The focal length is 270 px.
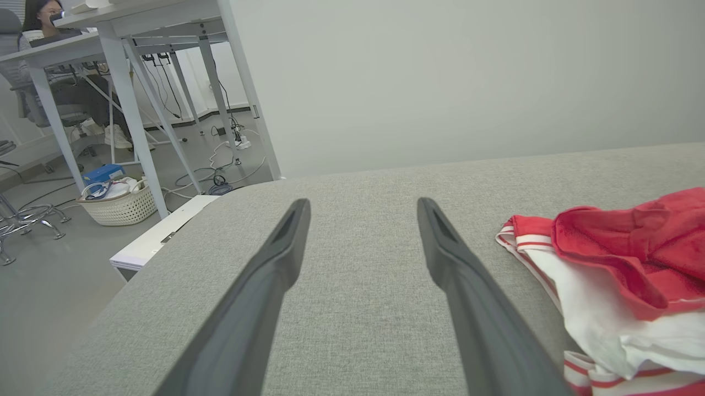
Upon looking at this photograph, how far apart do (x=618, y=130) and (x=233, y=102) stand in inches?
114.51

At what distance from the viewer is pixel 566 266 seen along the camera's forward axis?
0.209 meters

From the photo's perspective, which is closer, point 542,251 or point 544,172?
point 542,251

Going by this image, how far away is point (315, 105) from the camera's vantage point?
68.5cm

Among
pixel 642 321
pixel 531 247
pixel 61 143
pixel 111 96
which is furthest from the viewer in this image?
pixel 111 96

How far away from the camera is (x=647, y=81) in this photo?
0.574m

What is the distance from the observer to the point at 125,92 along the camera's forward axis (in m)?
0.880

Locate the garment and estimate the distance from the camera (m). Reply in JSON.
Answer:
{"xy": [622, 274], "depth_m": 0.176}

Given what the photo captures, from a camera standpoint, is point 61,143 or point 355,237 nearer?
point 355,237

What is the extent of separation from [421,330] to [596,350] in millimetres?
113

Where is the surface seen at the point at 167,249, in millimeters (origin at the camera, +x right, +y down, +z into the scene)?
(-274, 93, 391)

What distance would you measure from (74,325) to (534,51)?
1439 mm

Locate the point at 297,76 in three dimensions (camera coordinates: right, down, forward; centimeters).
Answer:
(-13.3, -27.1, 65.2)

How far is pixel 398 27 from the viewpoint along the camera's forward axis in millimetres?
576

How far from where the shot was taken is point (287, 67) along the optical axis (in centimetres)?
64.4

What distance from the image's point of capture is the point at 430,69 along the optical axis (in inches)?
24.09

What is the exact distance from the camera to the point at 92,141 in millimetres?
2207

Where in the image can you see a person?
(38, 14)

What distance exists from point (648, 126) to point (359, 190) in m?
0.763
